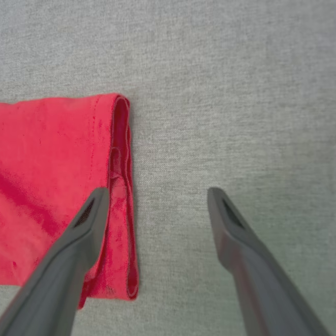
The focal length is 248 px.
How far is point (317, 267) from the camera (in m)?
0.122
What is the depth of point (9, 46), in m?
0.187
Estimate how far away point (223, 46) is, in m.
0.141
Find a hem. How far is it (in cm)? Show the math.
Position in the image: (120, 153)
Endpoints: (108, 298), (120, 95)
Size in pixels = √((120 − 108)² + (298 − 95)²) = 203 px
Real size ≈ 11.9 cm
Distance = focal length × real size ÷ size in pixels = 248 × 11.9 ÷ 203 = 14.5 cm
